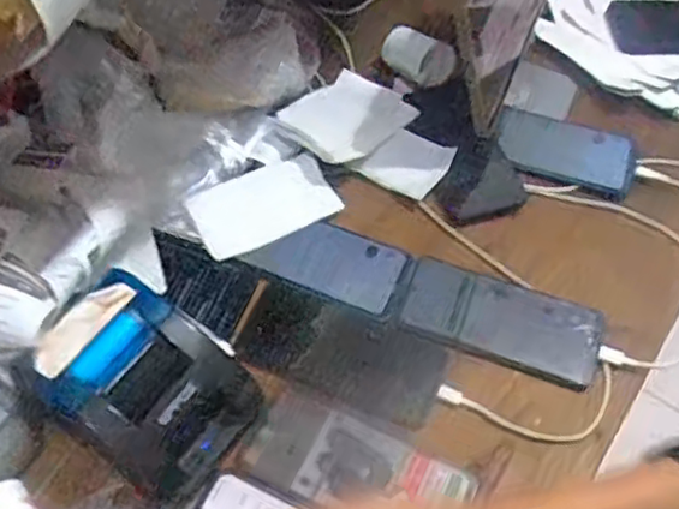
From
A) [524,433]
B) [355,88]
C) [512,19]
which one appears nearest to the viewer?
[524,433]

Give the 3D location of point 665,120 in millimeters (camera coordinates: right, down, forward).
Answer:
(346, -143, 860)

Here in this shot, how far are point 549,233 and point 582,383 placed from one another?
0.15 meters

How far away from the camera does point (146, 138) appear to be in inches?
27.56

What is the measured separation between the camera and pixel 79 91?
0.67 metres

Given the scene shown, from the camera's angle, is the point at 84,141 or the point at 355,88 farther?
the point at 355,88

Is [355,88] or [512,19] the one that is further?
[512,19]

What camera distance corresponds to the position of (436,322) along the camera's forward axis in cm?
68.1

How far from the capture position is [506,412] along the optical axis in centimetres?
64.2

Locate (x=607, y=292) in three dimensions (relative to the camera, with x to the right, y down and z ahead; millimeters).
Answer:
(235, 33, 707)

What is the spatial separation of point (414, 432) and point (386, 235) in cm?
18.6

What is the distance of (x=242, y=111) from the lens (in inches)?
29.60

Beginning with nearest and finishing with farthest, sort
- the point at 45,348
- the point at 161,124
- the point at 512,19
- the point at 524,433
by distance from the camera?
1. the point at 45,348
2. the point at 524,433
3. the point at 161,124
4. the point at 512,19

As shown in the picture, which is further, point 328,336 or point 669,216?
point 669,216

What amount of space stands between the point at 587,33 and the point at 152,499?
0.68 m

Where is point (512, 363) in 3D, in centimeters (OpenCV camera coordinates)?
(14.4, 9.0, 66.4)

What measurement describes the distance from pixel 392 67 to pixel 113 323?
0.42 meters

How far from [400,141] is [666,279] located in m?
0.28

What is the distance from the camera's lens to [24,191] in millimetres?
620

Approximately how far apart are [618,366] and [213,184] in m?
0.38

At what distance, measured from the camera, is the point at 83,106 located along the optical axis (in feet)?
2.19

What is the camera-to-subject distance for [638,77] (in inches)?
33.90

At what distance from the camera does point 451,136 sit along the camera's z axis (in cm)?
78.6
